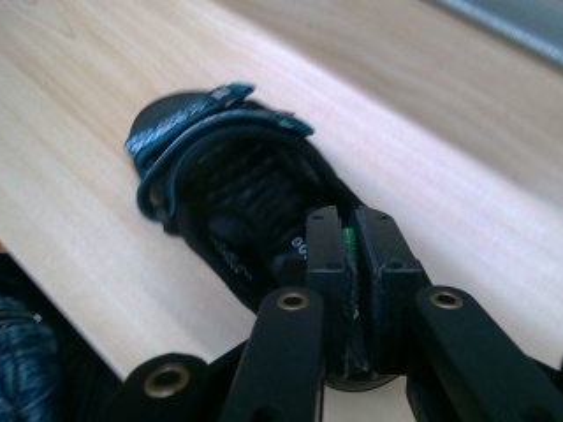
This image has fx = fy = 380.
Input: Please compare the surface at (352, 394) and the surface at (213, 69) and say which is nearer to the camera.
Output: The surface at (352, 394).
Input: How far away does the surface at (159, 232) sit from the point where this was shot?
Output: 23.0 centimetres.
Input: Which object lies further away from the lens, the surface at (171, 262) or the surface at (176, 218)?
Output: The surface at (171, 262).
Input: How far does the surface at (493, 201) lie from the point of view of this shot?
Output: 20.5 centimetres.
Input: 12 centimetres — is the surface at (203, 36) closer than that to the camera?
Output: No.
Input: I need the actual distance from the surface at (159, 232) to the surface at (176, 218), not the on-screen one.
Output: 4.6 centimetres.
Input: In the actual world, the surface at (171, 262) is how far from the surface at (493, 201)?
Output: 18.5 centimetres.
